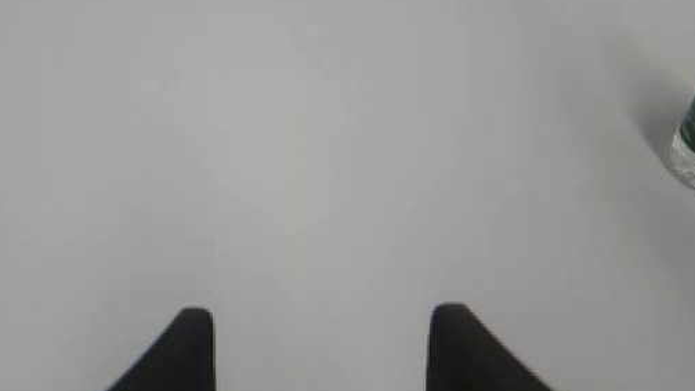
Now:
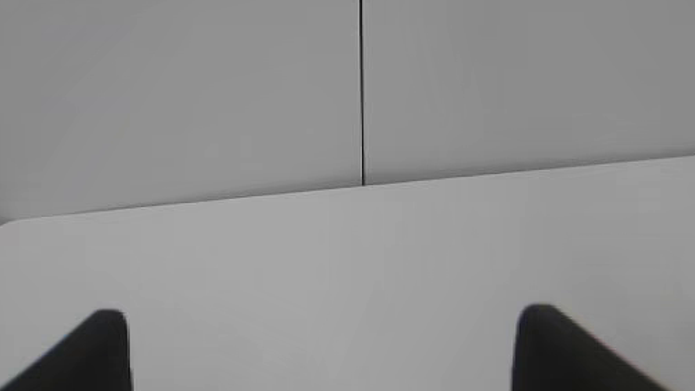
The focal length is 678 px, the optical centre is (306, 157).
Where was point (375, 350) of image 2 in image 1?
[314, 77]
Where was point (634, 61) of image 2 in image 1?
out of view
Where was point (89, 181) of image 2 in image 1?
out of view
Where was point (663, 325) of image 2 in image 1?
[586, 45]
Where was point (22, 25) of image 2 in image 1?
out of view
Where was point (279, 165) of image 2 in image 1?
out of view
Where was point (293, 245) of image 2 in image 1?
out of view
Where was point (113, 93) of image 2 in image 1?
out of view
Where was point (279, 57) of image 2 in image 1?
out of view
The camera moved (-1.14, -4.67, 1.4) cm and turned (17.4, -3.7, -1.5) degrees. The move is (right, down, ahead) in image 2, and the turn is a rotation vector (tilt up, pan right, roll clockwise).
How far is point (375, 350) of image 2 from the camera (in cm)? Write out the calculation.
In image 1: (314, 77)
Lens distortion: small
Corrected for the turn = (314, 77) rotated by (-17.4, 3.7, 1.5) degrees = (358, 286)
Parallax in y = 286 - 350 = -64 px
Pixels from centre = 286 - 157 = 129 px
Depth = (focal length * move down - pixels from centre * move ahead) / parallax = (678 * (-4.67) - 129 * 1.4) / (-64) = (-3166.26 - 180.6) / (-64) = -3346.86 / (-64) = 52.3 cm
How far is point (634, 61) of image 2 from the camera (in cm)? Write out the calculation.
In image 1: out of view, so can't triangulate
Depth by eye: about 68.9 cm
